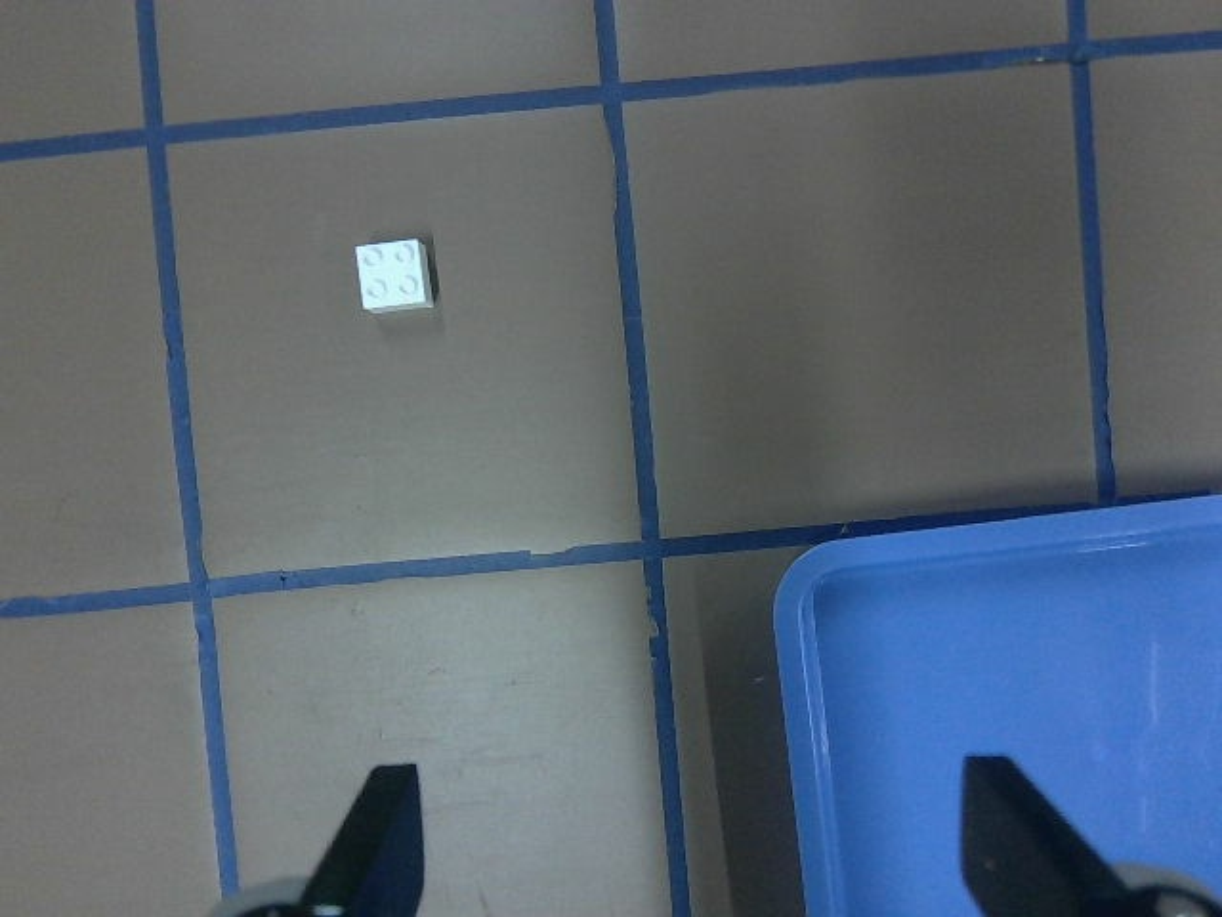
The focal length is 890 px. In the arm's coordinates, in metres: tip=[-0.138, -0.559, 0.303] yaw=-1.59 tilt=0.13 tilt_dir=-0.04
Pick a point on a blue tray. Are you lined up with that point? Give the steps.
Blue tray: at (1054, 640)
Where the gripper would land: (644, 579)
Gap right in the image ≈ 0.216 m
Gap up in the image ≈ -0.036 m
Image right, in the arm's axes = (cos(yaw), sin(yaw)) = (cos(-1.59), sin(-1.59)) = (-0.019, -1.000)
Image up, in the arm's axes = (-sin(yaw), cos(yaw)) = (1.000, -0.019)
Move = gap right · image right + gap up · image up = 0.216 · (-0.019, -1.000) + (-0.036) · (1.000, -0.019) = (-0.040, -0.215) m
Target = tip + move = (-0.138, -0.559) + (-0.040, -0.215) = (-0.178, -0.774) m
Distance to move = √((-0.040)² + (-0.215)²) = 0.219 m
Lined up (within 0.02 m)? 0.219 ≥ 0.02, so no
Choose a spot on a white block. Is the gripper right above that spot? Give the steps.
White block: at (392, 268)
Where the gripper would land: (644, 579)
Gap right in the image ≈ -0.124 m
Gap up in the image ≈ 0.162 m
Image right, in the arm's axes = (cos(yaw), sin(yaw)) = (cos(-1.59), sin(-1.59)) = (-0.019, -1.000)
Image up, in the arm's axes = (-sin(yaw), cos(yaw)) = (1.000, -0.019)
Move = gap right · image right + gap up · image up = -0.124 · (-0.019, -1.000) + 0.162 · (1.000, -0.019) = (0.164, 0.121) m
Target = tip + move = (-0.138, -0.559) + (0.164, 0.121) = (0.026, -0.438) m
Distance to move = √(0.164² + 0.121²) = 0.204 m
Lined up (within 0.02 m)? 0.204 ≥ 0.02, so no
